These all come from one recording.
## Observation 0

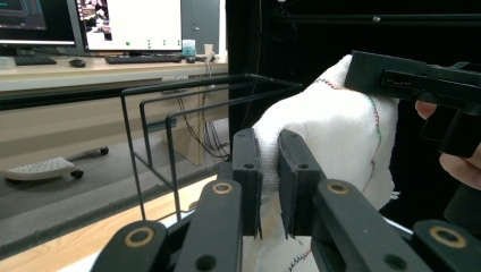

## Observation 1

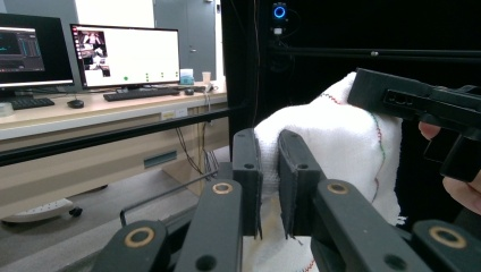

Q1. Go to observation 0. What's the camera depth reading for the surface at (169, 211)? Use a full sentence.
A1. The distance between the lens and the surface at (169, 211) is 0.51 m.

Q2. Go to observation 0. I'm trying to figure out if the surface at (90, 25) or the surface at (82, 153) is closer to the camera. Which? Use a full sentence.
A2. Looking at the surface at (90, 25) and the surface at (82, 153), what sits nearer the lens is the surface at (90, 25).

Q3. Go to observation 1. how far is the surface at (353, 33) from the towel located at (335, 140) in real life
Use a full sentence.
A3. From the towel located at (335, 140) to the surface at (353, 33) it is 1.13 m.

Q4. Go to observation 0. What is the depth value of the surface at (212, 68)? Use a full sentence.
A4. In camera coordinates, the surface at (212, 68) has a depth of 1.63 m.

